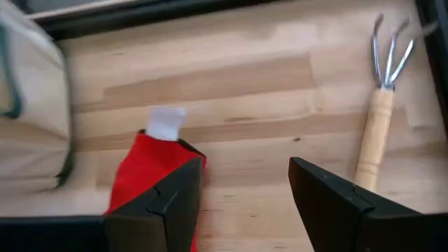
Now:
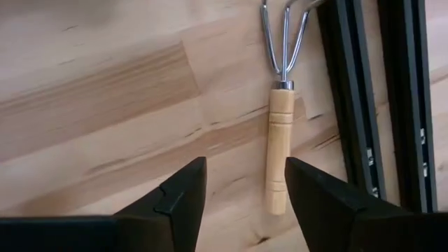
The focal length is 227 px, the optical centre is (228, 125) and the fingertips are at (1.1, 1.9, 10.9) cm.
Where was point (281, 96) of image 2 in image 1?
[380, 95]
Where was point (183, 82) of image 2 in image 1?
[304, 77]
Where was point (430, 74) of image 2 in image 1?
out of view
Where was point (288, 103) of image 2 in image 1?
[386, 100]
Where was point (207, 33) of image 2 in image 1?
[327, 49]
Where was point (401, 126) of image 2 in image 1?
out of view
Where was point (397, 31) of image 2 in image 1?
out of view
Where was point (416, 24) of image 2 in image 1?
out of view
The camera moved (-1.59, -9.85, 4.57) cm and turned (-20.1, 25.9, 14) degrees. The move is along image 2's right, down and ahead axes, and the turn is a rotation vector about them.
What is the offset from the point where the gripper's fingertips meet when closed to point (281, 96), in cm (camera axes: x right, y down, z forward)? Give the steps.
In image 1: (380, 95)
Lens distortion: small
Without the rotation = (380, 95) rotated by (20.1, -25.9, -14) degrees = (249, -5)
Parallax in y = -5 − 96 = -101 px
Pixels from centre = -5 − 125 = -130 px
Depth = (focal length × move down − pixels from centre × move ahead) / parallax = (227 × (-9.85) − (-130) × 4.57) / (-101) = (-2235.95 − (-594.1)) / (-101) = -1641.85 / (-101) = 16.3 cm
Right of the camera = (x − centre x) × depth / focal length = (281 − 228) × 16.3 / 227 = 3.8 cm
Down from the camera = (y − centre y) × depth / focal length = (96 − 125) × 16.3 / 227 = -2.1 cm
Offset = (right, down, depth) − fingertips = (3.8, -2.1, 16.3) − (1.1, 1.9, 10.9) = (2.7, -4.0, 5.4) cm
Between the fingers? no
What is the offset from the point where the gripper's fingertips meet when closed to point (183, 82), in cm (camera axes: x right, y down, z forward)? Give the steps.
In image 1: (304, 77)
Lens distortion: small
Without the rotation = (304, 77) rotated by (20.1, -25.9, -14) degrees = (176, -21)
Parallax in y = -21 − 82 = -103 px
Pixels from centre = -21 − 125 = -146 px
Depth = (focal length × move down − pixels from centre × move ahead) / parallax = (227 × (-9.85) − (-146) × 4.57) / (-103) = (-2235.95 − (-667.22)) / (-103) = -1568.73 / (-103) = 15.2 cm
Right of the camera = (x − centre x) × depth / focal length = (183 − 228) × 15.2 / 227 = -3.0 cm
Down from the camera = (y − centre y) × depth / focal length = (82 − 125) × 15.2 / 227 = -2.9 cm
Offset = (right, down, depth) − fingertips = (-3.0, -2.9, 15.2) − (1.1, 1.9, 10.9) = (-4.1, -4.8, 4.3) cm
Between the fingers? no
